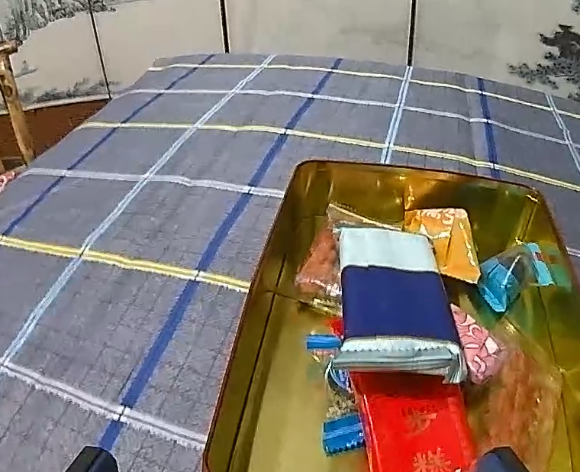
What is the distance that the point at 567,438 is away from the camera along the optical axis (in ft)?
0.654

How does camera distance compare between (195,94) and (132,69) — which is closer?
(195,94)

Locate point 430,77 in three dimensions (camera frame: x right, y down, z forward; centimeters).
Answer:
(19.5, -23.1, 62.2)

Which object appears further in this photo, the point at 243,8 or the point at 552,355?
the point at 243,8

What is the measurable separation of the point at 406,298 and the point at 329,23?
1085 mm

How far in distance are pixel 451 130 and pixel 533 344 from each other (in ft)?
0.960

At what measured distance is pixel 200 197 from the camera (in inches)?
15.35

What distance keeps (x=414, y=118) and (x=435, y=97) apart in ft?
0.266

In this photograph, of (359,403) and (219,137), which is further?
(219,137)

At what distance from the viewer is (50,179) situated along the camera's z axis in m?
0.444

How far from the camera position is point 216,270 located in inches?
12.44

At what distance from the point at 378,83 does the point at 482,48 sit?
2.086 ft

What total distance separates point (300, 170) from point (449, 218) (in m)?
0.104

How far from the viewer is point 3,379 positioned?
0.248 m

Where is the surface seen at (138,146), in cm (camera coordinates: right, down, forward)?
(-16.0, -9.9, 47.9)

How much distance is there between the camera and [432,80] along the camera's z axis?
2.007 feet

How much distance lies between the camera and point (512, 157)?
43.8 centimetres

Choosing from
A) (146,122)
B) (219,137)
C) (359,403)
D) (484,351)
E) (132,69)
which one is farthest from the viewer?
(132,69)

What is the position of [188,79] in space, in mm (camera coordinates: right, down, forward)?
(-144, -228, 642)

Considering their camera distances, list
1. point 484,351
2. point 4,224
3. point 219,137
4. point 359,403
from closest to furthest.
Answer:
point 359,403 < point 484,351 < point 4,224 < point 219,137

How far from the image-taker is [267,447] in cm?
21.3

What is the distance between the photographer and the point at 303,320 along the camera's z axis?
0.276 m

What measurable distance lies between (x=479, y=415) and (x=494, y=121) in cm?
41.2
